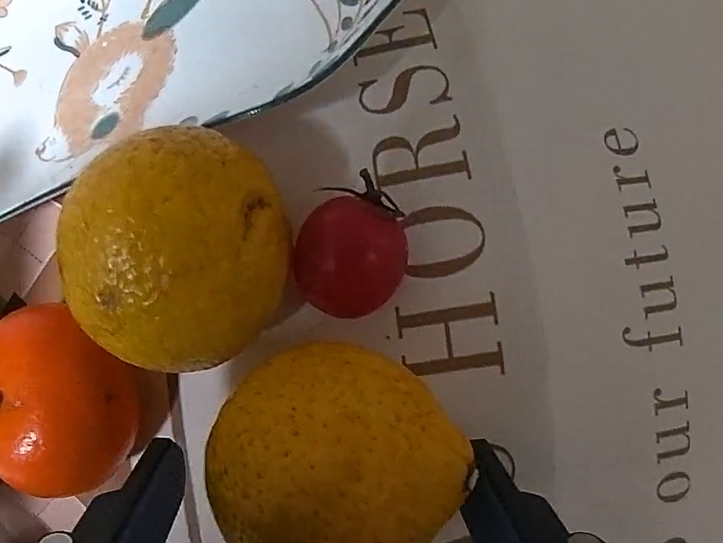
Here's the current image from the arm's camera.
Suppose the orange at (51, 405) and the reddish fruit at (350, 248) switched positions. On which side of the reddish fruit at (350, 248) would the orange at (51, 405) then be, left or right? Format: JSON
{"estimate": "right"}
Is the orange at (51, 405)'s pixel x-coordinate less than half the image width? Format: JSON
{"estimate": "yes"}
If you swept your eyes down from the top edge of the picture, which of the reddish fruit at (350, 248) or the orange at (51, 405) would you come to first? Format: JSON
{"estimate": "the reddish fruit"}
